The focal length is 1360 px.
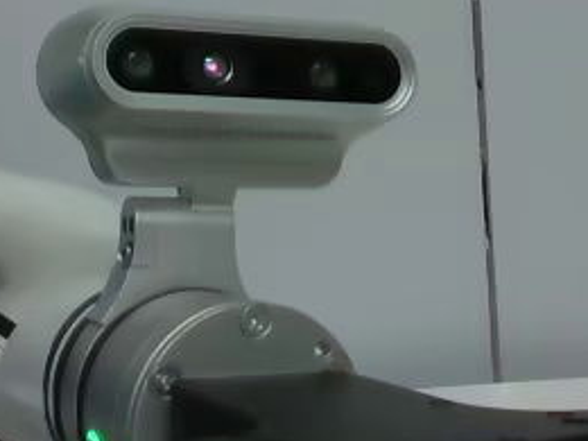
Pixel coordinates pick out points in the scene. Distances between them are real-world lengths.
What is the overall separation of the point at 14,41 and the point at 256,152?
0.409 meters

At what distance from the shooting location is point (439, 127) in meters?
0.746

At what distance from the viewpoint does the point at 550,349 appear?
782 mm

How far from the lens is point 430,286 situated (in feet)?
2.533

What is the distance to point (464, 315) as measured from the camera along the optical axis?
0.777 metres

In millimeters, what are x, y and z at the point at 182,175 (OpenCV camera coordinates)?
(-30, -12, 365)

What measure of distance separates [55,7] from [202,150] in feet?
1.325

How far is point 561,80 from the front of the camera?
73.6 cm

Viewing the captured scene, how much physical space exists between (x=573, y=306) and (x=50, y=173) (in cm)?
29.9

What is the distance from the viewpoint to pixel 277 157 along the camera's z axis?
36.4 centimetres

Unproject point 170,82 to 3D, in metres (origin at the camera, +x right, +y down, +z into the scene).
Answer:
(-0.030, -0.034, 0.333)

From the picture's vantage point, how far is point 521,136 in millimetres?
746

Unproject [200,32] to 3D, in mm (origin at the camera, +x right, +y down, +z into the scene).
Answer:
(-23, -46, 332)

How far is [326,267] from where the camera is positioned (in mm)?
766

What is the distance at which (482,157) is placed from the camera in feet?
2.461

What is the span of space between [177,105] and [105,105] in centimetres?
1.8
